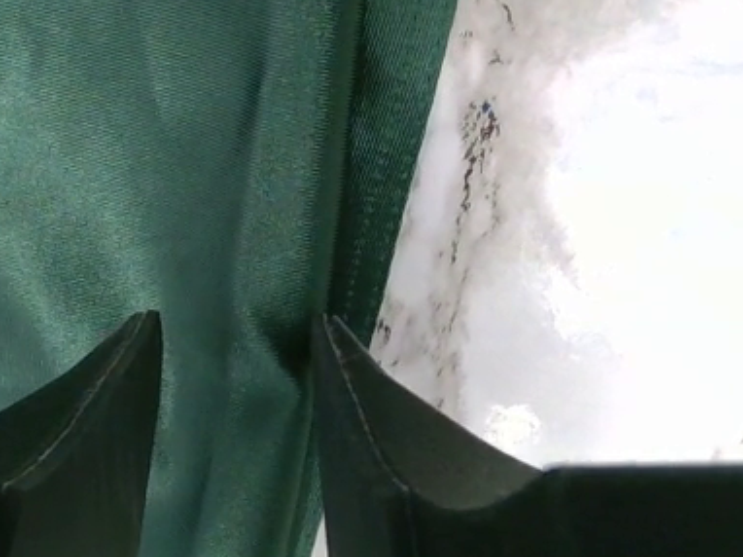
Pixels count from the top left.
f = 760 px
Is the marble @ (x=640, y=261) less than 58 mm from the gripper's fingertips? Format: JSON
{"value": false}
